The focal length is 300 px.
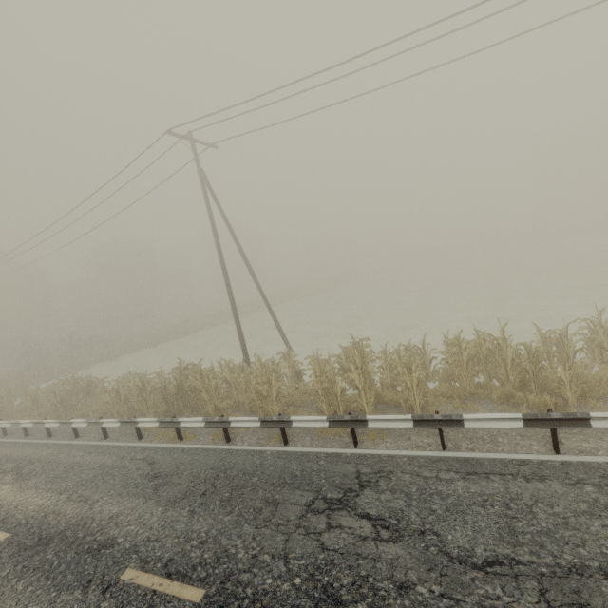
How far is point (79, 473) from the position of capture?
9.09 m

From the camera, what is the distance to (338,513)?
539 centimetres

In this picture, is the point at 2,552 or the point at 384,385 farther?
the point at 384,385

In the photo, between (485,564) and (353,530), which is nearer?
(485,564)

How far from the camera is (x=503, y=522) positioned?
14.9 feet

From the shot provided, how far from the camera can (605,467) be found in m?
5.11

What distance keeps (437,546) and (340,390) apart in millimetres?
4767

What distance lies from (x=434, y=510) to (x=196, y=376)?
31.6 ft

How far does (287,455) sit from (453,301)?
68.6 ft

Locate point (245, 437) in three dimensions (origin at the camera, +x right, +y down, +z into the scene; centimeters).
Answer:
(-179, 409, 932)

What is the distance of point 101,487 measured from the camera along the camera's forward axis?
8016 millimetres

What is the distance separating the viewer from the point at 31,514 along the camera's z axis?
7.55 metres

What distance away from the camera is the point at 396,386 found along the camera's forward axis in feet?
35.4

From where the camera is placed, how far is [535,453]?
5.85 meters

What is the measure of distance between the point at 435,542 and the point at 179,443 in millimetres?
8198

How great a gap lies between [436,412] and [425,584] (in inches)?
126

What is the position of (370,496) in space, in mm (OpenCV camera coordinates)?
(1223, 3565, 5633)

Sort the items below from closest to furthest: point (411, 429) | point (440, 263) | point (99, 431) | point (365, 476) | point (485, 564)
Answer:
point (485, 564) → point (365, 476) → point (411, 429) → point (99, 431) → point (440, 263)

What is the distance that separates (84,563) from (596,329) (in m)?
13.4

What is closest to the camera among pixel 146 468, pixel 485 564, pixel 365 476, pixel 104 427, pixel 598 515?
pixel 485 564
